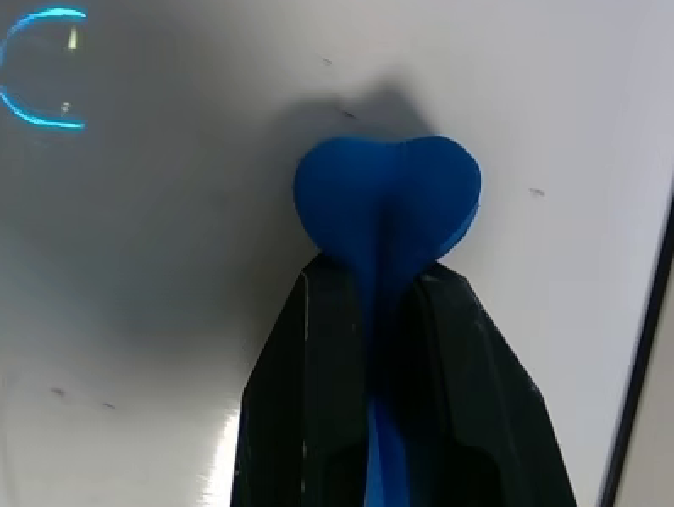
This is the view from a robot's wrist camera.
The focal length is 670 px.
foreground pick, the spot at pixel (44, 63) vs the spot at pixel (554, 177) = The spot at pixel (44, 63).
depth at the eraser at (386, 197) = 4.5 in.
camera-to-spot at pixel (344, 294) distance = 4.1 in.
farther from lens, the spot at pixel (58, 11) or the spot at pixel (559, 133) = The spot at pixel (559, 133).
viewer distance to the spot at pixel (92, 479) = 4.9 in.
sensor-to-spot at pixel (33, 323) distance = 4.5 in.
